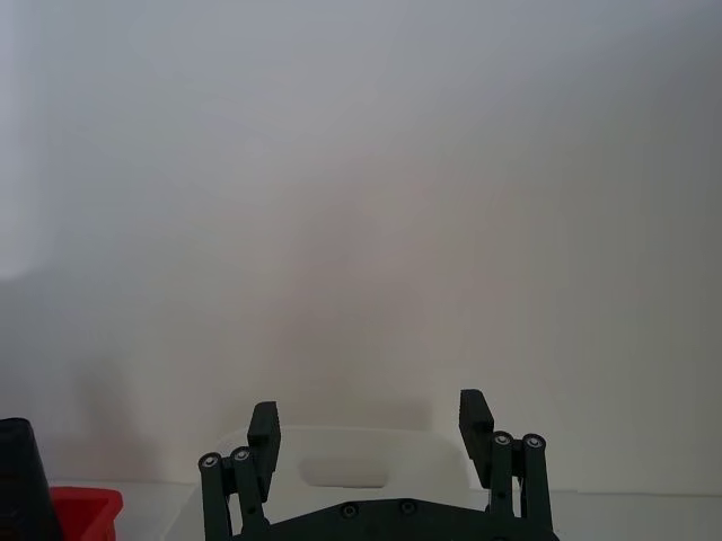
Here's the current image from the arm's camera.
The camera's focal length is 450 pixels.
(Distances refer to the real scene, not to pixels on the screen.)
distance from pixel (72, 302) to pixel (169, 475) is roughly twenty-one centimetres
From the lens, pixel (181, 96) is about thirty-eight centimetres away.
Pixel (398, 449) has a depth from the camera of thirty-eight centimetres.
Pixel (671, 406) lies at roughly forty-two centimetres from the camera.
